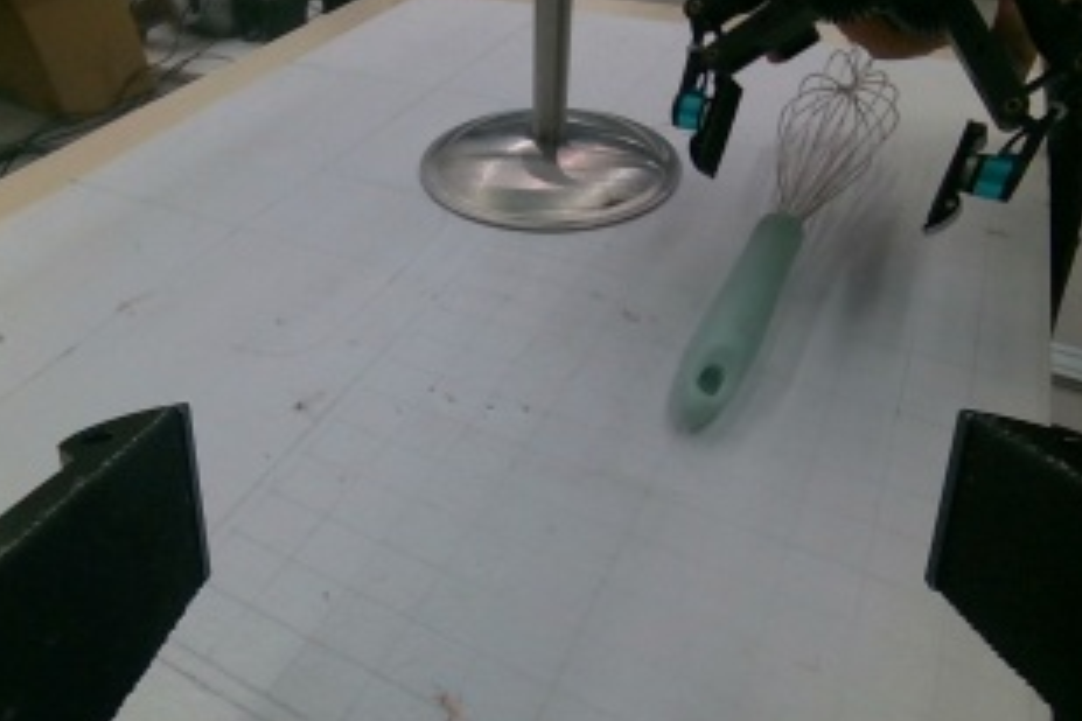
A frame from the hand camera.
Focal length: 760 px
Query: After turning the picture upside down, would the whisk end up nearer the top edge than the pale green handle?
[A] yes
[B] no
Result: [B]
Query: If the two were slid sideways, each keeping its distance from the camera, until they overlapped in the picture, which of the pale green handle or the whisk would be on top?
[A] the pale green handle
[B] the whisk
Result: [A]
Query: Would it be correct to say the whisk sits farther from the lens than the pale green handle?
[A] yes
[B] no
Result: [A]
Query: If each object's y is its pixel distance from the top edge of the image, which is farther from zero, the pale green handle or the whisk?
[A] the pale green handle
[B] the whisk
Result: [A]
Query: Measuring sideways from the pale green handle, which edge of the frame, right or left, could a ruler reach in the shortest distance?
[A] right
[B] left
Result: [A]
